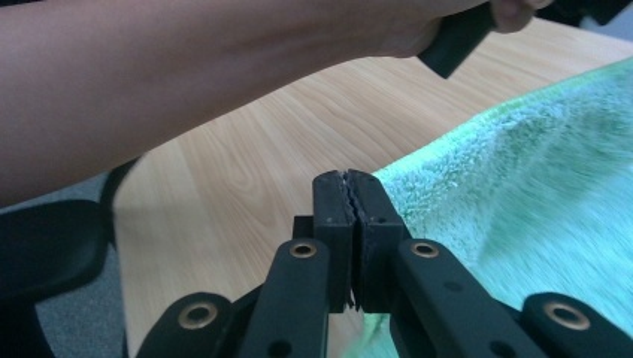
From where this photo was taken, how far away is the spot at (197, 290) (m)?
Close to 0.194 m.

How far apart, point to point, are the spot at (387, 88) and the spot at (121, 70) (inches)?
About 10.9 in, straight-line.

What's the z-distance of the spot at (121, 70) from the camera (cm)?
13.8 cm.

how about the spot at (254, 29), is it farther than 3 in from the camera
yes

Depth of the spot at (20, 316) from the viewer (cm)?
That's 22.5 cm.

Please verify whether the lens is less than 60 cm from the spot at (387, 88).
yes

